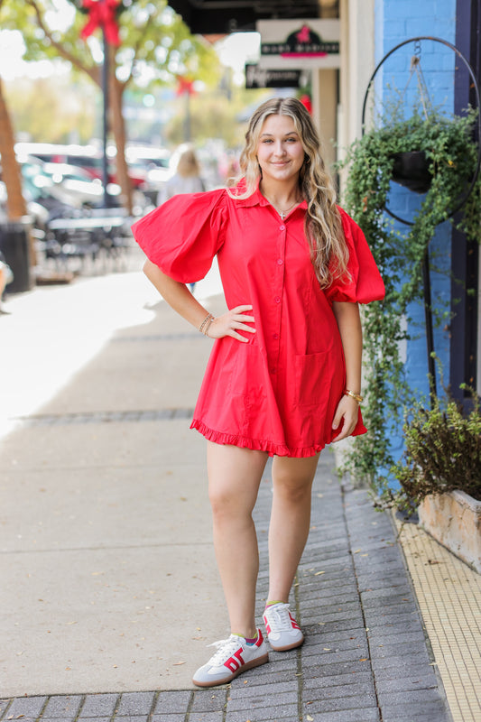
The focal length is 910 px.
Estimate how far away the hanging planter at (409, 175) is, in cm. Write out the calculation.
Edges: (418, 150), (418, 193)
Real span ≈ 18.7 cm
Span in pixels = 193 − 150 = 43 px
Depth = focal length × real span ÷ span in pixels = 910 × 18.7 ÷ 43 = 395.7 cm
